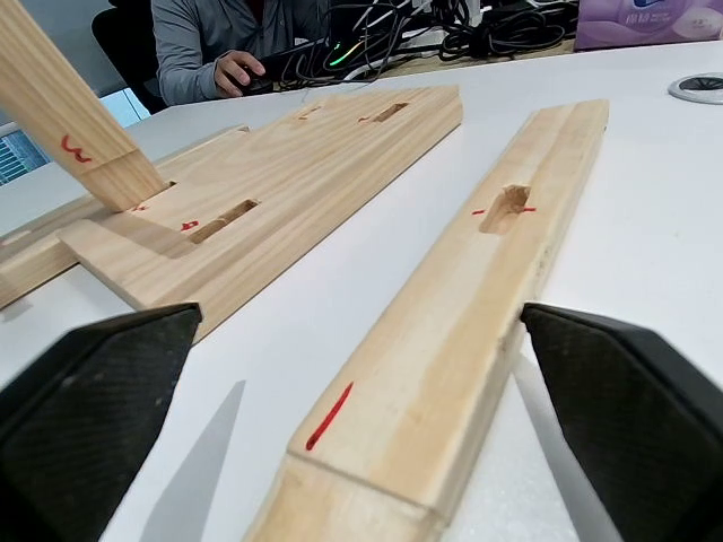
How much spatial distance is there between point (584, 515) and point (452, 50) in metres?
0.52

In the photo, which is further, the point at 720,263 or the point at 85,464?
the point at 720,263

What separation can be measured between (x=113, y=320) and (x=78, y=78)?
0.648 ft

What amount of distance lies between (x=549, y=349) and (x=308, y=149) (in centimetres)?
19.7

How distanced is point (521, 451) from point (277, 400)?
0.247 feet

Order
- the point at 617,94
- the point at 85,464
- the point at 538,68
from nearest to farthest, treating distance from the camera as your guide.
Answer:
the point at 85,464
the point at 617,94
the point at 538,68

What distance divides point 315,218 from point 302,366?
0.09 metres

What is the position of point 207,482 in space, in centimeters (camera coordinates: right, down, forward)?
(-4.5, 5.6, 10.1)

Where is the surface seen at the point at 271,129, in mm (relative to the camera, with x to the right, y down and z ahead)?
(-76, -136, 290)

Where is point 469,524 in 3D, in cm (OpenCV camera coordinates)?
(2.5, 5.4, 7.9)

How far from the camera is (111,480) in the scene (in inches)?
2.45

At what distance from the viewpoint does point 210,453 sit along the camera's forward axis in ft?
0.35

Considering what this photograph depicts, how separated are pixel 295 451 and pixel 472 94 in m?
0.32

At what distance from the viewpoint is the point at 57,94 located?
181 mm

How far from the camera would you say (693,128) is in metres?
0.18

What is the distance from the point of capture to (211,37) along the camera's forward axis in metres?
0.85

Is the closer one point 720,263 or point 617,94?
point 720,263

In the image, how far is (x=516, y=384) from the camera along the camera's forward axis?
10.2 cm

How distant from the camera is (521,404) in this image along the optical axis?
0.10 metres

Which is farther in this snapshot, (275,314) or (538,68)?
(538,68)

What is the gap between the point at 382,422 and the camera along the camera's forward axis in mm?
77

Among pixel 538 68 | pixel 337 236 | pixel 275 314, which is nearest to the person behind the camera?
pixel 275 314

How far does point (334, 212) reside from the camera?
0.614 feet
